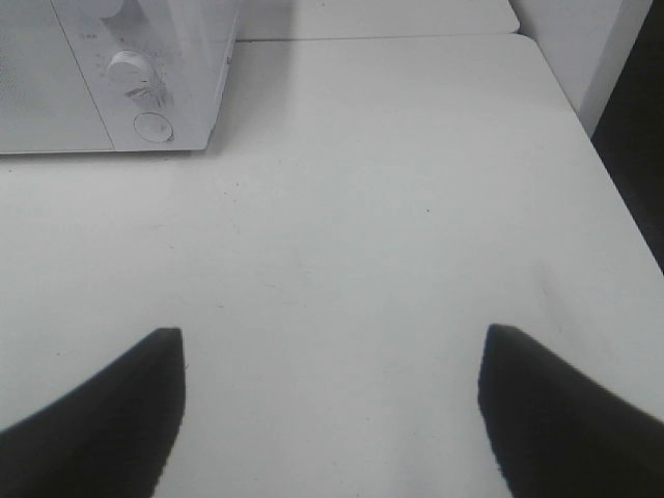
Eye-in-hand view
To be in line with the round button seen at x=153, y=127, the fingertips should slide one hundred sixty-four millimetres to the left.
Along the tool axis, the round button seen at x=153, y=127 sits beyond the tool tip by four hundred nine millimetres.
